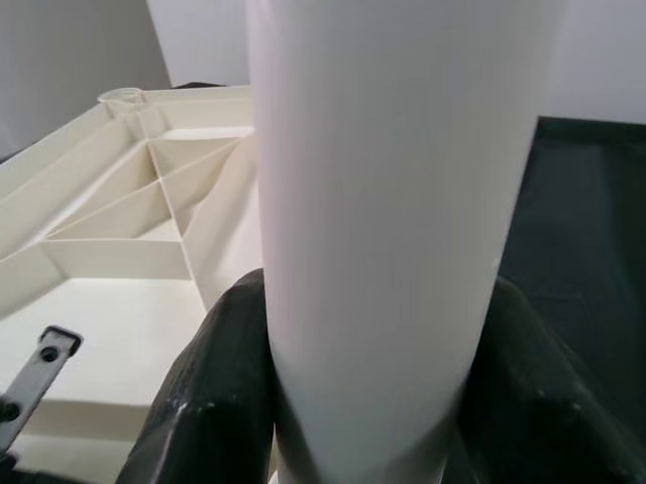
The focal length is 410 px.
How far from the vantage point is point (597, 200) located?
31.6 cm

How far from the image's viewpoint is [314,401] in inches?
2.36

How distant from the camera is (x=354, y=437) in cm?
6.1

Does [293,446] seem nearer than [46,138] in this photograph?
Yes

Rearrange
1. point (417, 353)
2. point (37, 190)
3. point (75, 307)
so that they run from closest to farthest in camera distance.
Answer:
point (417, 353), point (75, 307), point (37, 190)

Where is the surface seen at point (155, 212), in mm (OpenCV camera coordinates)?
(-141, -22, 343)

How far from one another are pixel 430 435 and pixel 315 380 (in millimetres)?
21

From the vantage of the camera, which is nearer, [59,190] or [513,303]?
[513,303]

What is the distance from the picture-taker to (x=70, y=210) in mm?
381

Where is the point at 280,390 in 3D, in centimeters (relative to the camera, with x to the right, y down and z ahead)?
(-0.7, 2.4, 6.4)

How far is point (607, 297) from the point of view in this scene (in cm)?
23.4

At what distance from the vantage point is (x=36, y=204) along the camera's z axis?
0.37 meters

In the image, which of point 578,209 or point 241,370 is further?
point 578,209

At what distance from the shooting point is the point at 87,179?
423mm

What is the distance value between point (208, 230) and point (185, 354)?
256mm

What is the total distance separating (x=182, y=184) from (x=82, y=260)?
0.11 m

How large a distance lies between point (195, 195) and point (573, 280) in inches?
11.82

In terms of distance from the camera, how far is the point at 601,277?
249 mm

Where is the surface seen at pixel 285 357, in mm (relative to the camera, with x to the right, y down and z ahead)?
(-6, 18, 60)

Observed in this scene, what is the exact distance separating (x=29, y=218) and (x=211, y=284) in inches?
8.45

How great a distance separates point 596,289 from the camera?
0.24 metres

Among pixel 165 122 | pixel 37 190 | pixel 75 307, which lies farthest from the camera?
pixel 165 122

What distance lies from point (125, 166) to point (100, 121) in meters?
0.17
